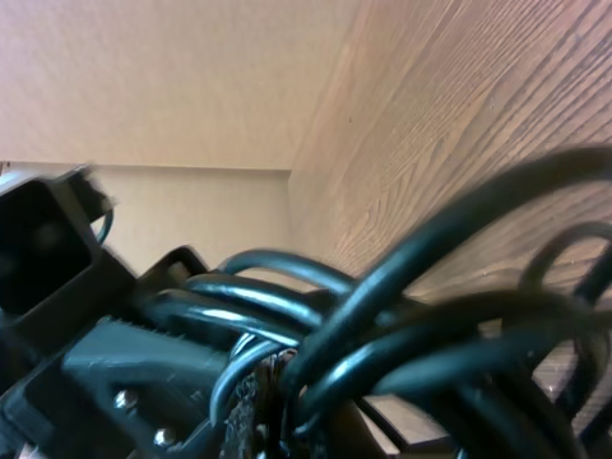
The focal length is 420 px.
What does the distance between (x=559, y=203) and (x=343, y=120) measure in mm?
400

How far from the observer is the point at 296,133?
2.629 feet

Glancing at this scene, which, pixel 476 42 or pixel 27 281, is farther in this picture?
pixel 476 42

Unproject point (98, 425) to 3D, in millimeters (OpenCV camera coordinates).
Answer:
(-77, 73, 153)

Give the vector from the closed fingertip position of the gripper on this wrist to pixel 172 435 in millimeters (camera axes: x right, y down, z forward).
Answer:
(-47, 39, 53)

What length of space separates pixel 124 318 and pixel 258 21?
482mm

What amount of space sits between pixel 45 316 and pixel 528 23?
1.010 ft

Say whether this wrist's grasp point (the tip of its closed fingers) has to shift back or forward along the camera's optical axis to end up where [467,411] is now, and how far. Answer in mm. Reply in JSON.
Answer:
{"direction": "back", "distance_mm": 20}

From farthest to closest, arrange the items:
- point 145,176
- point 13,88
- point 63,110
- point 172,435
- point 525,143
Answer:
point 145,176 > point 63,110 > point 13,88 > point 525,143 > point 172,435

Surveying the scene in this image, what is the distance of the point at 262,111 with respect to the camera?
0.722 m

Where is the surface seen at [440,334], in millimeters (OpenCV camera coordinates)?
(24, 19, 75)

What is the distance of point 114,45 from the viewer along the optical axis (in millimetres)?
548

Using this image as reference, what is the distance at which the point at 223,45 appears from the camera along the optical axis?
22.41 inches

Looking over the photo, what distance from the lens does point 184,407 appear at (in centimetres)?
15.0

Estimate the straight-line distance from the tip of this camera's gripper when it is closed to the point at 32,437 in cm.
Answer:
11.3

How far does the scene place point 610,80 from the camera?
0.686 ft

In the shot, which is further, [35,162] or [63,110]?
[35,162]

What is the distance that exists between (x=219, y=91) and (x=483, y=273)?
508mm

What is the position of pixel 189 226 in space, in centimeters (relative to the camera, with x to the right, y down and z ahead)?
(-25.5, -0.7, 90.4)

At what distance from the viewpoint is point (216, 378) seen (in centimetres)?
12.0

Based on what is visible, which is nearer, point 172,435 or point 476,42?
point 172,435

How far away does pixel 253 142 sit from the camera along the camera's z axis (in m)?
0.814

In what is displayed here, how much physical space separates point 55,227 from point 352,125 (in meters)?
0.466

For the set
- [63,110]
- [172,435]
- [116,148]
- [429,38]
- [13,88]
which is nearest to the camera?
[172,435]

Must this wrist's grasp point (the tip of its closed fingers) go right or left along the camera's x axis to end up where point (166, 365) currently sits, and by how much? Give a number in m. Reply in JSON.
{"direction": "left", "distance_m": 0.043}

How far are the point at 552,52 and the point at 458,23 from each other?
0.358 ft

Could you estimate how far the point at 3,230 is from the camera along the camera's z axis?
146 mm
